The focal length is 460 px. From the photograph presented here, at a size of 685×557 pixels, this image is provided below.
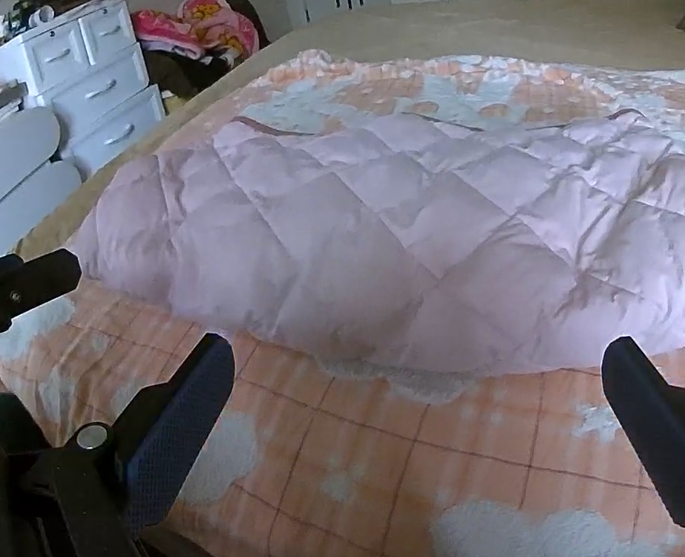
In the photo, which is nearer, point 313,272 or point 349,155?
point 313,272

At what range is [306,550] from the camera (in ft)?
0.872

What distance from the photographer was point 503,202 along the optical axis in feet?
1.042

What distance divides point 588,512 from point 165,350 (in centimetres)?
36.5

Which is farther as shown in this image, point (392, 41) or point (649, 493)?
point (392, 41)

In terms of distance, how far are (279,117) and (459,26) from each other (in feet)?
2.438

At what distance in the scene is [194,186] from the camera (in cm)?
42.7

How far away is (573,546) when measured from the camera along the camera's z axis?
0.695 ft

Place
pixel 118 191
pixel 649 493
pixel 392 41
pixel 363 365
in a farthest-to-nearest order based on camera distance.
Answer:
pixel 392 41 → pixel 118 191 → pixel 363 365 → pixel 649 493

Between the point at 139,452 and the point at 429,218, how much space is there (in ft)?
0.884

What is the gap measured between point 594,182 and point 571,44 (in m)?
0.839

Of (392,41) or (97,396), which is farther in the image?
(392,41)

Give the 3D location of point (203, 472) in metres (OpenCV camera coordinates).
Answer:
(-0.109, 0.148, 0.314)

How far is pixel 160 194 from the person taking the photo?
0.414m

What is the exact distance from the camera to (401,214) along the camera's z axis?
0.324 metres

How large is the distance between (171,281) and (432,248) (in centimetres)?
20.6

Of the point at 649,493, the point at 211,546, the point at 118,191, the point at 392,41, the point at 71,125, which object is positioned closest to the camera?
the point at 649,493

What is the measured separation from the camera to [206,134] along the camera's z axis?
0.790 m

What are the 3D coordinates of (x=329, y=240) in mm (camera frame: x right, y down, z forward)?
(-9, -26, 319)

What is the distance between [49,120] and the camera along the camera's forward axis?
3.933 ft

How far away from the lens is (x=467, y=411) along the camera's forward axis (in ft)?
0.985

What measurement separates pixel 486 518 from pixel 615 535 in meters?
0.081

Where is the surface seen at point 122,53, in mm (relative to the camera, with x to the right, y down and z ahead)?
(-909, -827, 1488)
